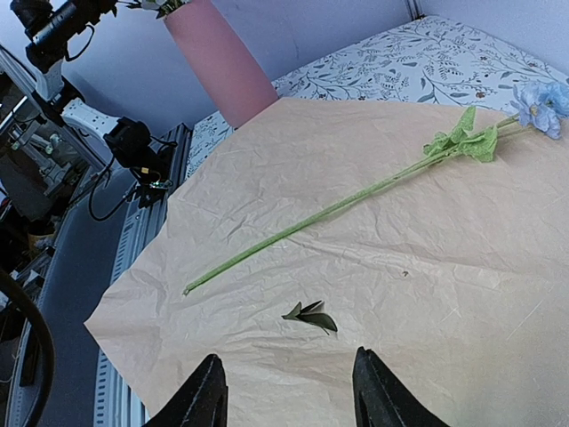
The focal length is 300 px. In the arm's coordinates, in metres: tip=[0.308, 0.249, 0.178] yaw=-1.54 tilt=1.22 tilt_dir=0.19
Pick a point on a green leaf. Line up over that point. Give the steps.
Green leaf: pixel (481, 147)
Going straight down, the gripper lands at: (374, 402)
Offset right in the image ≈ 0.177 m
Offset up in the image ≈ 0.222 m
Image right, in the arm's axes = (cos(yaw), sin(yaw)) = (cos(-1.54), sin(-1.54)) = (0.031, -1.000)
Image up, in the arm's axes = (-sin(yaw), cos(yaw)) = (1.000, 0.031)
Move = offset right × image right + offset up × image up = 0.177 × (0.031, -1.000) + 0.222 × (1.000, 0.031) = (0.227, -0.170) m
Target = tip + move = (0.308, 0.249) + (0.227, -0.170) = (0.535, 0.079) m
Distance to move = √(0.227² + (-0.170)²) = 0.284 m
Already lined up (within 0.02 m)? 0.284 ≥ 0.02, so no
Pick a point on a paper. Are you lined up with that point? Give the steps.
Paper: pixel (441, 275)
Going straight down, the gripper lands at: (374, 402)
Offset right in the image ≈ 0.079 m
Offset up in the image ≈ 0.099 m
Image right, in the arm's axes = (cos(yaw), sin(yaw)) = (cos(-1.54), sin(-1.54)) = (0.031, -1.000)
Image up, in the arm's axes = (-sin(yaw), cos(yaw)) = (1.000, 0.031)
Move = offset right × image right + offset up × image up = 0.079 × (0.031, -1.000) + 0.099 × (1.000, 0.031) = (0.101, -0.076) m
Target = tip + move = (0.308, 0.249) + (0.101, -0.076) = (0.409, 0.173) m
Distance to move = √(0.101² + (-0.076)²) = 0.126 m
Lined up (within 0.02 m)? 0.126 ≥ 0.02, so no
